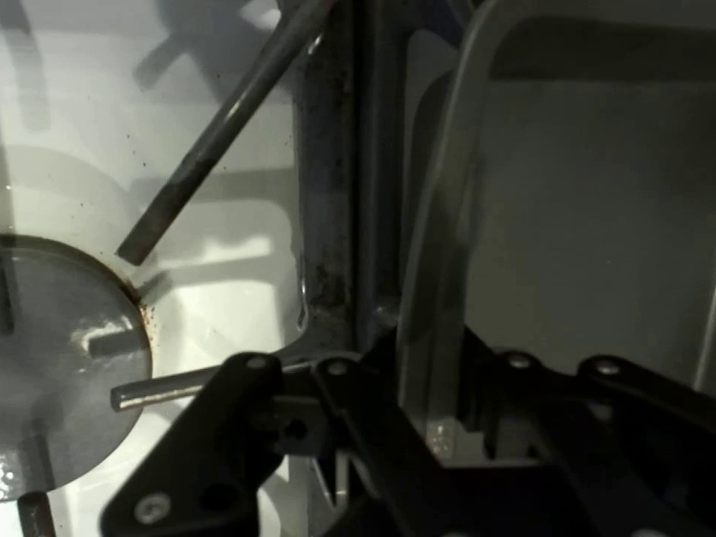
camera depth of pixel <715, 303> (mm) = 240
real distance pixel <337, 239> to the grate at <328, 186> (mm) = 19
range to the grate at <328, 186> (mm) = 189
